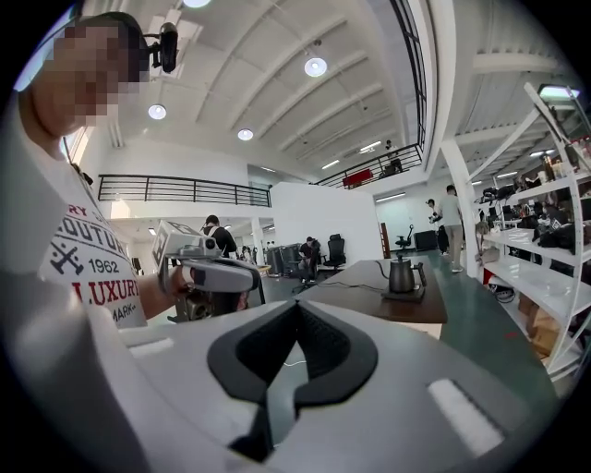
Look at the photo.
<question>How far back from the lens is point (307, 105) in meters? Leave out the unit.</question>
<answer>4.29</answer>
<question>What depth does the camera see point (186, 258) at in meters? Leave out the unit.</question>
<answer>0.16</answer>
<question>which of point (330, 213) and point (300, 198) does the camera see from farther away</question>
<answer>point (300, 198)</answer>
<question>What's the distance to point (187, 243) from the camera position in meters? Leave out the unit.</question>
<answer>0.17</answer>
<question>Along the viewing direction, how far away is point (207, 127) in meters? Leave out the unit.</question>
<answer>4.10</answer>
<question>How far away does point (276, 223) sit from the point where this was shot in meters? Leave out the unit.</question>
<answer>5.43</answer>
